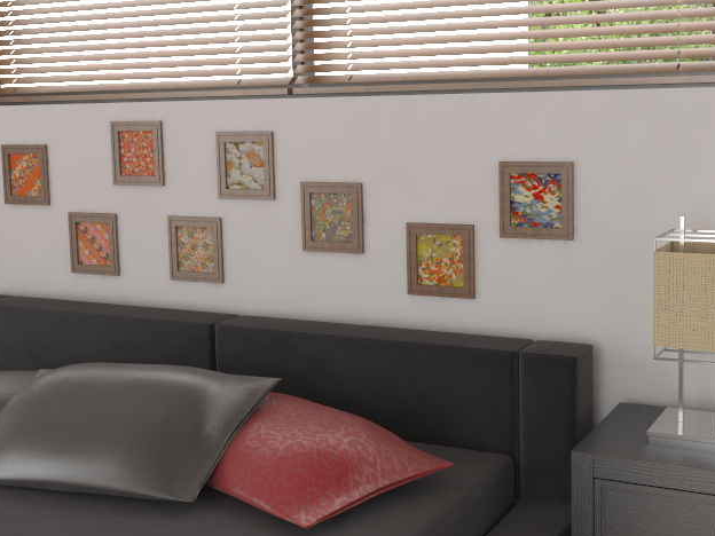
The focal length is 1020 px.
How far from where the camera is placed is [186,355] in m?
3.00

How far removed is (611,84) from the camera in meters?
2.71

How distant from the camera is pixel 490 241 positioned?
2.67 meters

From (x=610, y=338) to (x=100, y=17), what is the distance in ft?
6.98

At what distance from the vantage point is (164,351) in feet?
9.97

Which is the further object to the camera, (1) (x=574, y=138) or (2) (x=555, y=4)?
(2) (x=555, y=4)

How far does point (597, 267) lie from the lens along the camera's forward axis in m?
2.54

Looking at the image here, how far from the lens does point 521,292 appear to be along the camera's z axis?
2653 mm

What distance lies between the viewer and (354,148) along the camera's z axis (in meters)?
2.84

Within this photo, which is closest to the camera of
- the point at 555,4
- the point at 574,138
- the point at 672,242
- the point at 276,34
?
the point at 672,242

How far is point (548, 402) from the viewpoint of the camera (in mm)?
2458

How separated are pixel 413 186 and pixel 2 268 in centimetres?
161

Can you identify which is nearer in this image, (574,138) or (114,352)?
(574,138)

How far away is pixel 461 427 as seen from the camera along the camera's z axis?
2588mm

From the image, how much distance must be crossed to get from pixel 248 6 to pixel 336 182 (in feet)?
2.56

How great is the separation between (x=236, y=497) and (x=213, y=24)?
5.88ft

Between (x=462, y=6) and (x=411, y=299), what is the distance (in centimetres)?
89

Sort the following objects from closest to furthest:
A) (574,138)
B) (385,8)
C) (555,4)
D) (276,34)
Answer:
(574,138)
(555,4)
(385,8)
(276,34)

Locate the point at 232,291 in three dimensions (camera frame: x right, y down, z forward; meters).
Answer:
(-0.38, 0.07, 3.12)

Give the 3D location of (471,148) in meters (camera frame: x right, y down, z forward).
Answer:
(0.30, -0.32, 2.67)

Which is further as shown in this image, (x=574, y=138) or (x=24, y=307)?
(x=24, y=307)

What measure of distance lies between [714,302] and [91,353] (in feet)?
6.25

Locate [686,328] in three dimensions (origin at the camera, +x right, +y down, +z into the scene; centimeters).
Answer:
(71, 13, 215)
